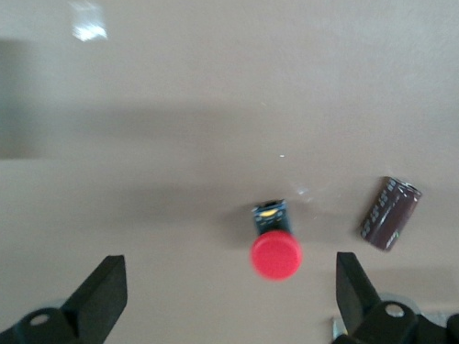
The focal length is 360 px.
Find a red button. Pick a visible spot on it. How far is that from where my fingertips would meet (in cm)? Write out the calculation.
Where the fingertips would meet: at (233, 262), depth ~ 16.4 cm
Red button: at (275, 252), depth ~ 26.6 cm
Forward = object depth - fingertip depth = 26.6 - 16.4 = 10.2 cm
Right of the fingertips ~ 2.6 cm
Down from the fingertips ~ 3.1 cm
Total distance = sqrt(forward**2 + right**2 + down**2) = sqrt(10.2**2 + 2.6**2 + 3.1**2) = 11.0 cm
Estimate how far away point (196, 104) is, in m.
0.324
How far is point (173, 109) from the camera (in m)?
0.325
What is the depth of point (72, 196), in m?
0.339
